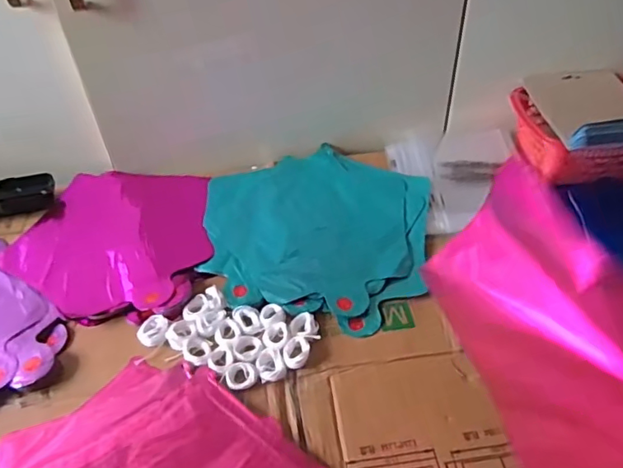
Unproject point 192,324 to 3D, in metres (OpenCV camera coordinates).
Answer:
(-0.119, 0.090, 0.532)

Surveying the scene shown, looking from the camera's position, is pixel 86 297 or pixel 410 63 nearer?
pixel 86 297

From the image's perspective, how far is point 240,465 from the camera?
0.430 metres

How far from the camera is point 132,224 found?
2.137 ft

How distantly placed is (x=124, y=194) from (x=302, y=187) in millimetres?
233

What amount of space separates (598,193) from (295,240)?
0.470 metres

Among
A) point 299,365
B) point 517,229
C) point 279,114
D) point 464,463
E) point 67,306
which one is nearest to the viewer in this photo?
point 517,229

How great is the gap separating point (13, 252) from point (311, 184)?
366mm

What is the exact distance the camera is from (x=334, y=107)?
0.734 metres

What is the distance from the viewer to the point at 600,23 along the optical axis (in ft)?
2.865

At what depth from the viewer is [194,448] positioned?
44.1 cm

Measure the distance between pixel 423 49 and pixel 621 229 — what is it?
377 mm

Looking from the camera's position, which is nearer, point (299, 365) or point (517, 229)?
point (517, 229)

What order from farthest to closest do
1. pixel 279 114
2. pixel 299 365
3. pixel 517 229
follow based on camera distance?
1. pixel 279 114
2. pixel 299 365
3. pixel 517 229

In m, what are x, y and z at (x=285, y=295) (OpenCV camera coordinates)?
(-0.027, 0.063, 0.552)

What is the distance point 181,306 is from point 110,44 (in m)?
0.330

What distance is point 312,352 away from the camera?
0.508 meters

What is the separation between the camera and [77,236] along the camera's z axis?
640mm

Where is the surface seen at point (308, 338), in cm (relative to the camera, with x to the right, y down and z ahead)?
(-0.3, 9.9, 50.9)

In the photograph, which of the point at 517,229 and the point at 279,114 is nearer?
the point at 517,229

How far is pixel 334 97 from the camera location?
0.727 metres

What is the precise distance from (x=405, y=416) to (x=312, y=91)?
441mm

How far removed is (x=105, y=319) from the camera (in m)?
0.550
